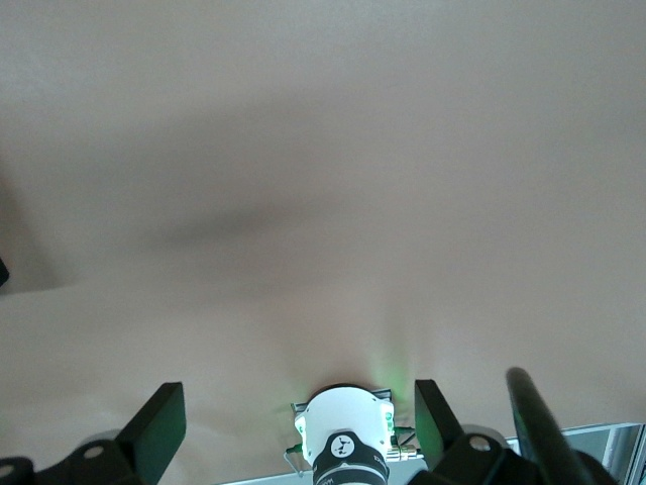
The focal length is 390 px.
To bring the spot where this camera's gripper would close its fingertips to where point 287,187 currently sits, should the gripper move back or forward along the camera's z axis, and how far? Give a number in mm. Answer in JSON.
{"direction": "forward", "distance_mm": 376}

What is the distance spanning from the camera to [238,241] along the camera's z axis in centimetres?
57.6

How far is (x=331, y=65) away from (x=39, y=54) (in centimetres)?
34.2

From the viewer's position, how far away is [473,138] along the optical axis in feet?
1.703

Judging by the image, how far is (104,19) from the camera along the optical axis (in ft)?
1.444

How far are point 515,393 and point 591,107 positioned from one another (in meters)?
0.520

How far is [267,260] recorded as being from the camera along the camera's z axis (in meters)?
0.591

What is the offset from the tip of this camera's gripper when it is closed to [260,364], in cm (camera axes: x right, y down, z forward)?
(-10.3, 15.2, 52.4)

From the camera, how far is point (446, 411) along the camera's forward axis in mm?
122

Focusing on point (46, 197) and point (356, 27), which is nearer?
point (356, 27)

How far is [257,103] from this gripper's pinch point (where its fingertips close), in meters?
0.407

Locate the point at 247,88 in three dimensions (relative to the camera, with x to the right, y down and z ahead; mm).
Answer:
(-96, -192, 479)

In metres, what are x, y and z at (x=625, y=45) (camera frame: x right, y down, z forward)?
(0.366, -0.242, 0.474)

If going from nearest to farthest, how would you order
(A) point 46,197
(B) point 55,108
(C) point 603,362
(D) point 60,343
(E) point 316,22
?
(E) point 316,22 < (B) point 55,108 < (A) point 46,197 < (D) point 60,343 < (C) point 603,362

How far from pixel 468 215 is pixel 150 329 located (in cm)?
53.7

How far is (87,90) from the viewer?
473 mm

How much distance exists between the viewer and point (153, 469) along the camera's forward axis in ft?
0.408

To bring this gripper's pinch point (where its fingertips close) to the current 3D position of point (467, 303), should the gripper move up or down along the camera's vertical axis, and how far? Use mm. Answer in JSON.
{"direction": "down", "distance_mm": 38}

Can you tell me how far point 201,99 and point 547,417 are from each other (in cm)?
48.8

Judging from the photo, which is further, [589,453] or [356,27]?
[589,453]

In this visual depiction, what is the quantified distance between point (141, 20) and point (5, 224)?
351 mm

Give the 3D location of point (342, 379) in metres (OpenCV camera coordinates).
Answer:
(0.031, 0.247, 0.713)

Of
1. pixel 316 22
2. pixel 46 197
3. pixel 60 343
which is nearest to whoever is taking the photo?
pixel 316 22

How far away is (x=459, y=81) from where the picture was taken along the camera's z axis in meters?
0.486

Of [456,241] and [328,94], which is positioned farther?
[456,241]

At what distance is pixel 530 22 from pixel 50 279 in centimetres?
74.8

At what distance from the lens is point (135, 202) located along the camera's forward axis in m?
0.542
